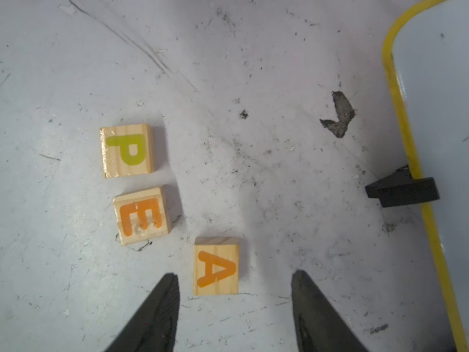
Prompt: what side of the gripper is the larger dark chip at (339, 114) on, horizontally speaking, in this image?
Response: right

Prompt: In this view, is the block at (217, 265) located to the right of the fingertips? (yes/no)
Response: no

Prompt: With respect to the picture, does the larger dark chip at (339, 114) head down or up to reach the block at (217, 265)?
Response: down

